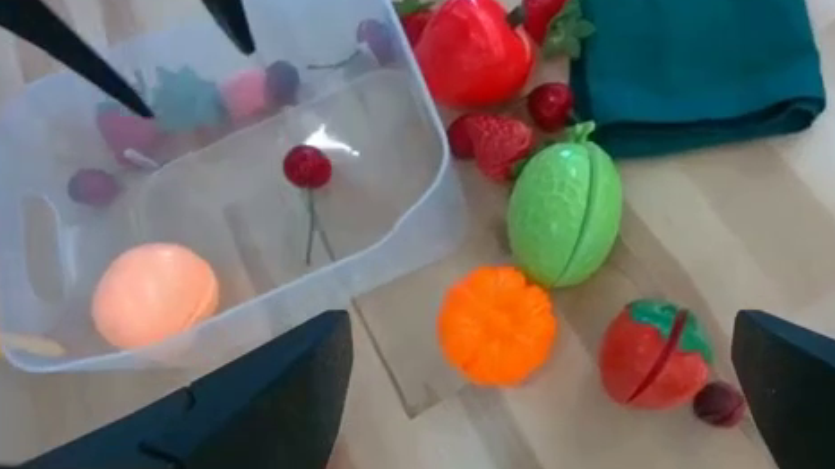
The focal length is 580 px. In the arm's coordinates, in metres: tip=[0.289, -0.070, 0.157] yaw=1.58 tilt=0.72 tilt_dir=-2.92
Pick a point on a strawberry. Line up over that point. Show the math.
Strawberry: at (654, 351)
Where the gripper would land: (596, 398)
Error right in the picture ≈ 0.025 m
Error up in the picture ≈ 0.015 m
Picture right, in the arm's axes = (cos(yaw), sin(yaw)) = (cos(1.58), sin(1.58)) = (-0.009, 1.000)
Picture up, in the arm's axes = (-sin(yaw), cos(yaw)) = (-1.000, -0.009)
Move = error right × picture right + error up × picture up = 0.025 × (-0.009, 1.000) + 0.015 × (-1.000, -0.009) = (-0.015, 0.025) m
Goal = tip + move = (0.289, -0.070) + (-0.015, 0.025) = (0.274, -0.045) m
Distance to move = √((-0.015)² + 0.025²) = 0.029 m
Lined up before moving (within 0.02 m)? 0.029 ≥ 0.02, so no
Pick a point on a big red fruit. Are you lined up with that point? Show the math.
Big red fruit: at (470, 47)
Where the gripper would land: (596, 398)
Error right in the picture ≈ -0.051 m
Error up in the picture ≈ 0.160 m
Picture right, in the arm's axes = (cos(yaw), sin(yaw)) = (cos(1.58), sin(1.58)) = (-0.009, 1.000)
Picture up, in the arm's axes = (-sin(yaw), cos(yaw)) = (-1.000, -0.009)
Move = error right × picture right + error up × picture up = -0.051 × (-0.009, 1.000) + 0.160 × (-1.000, -0.009) = (-0.160, -0.052) m
Goal = tip + move = (0.289, -0.070) + (-0.160, -0.052) = (0.129, -0.122) m
Distance to move = √((-0.160)² + (-0.052)²) = 0.168 m
Lined up (within 0.02 m)? 0.168 ≥ 0.02, so no
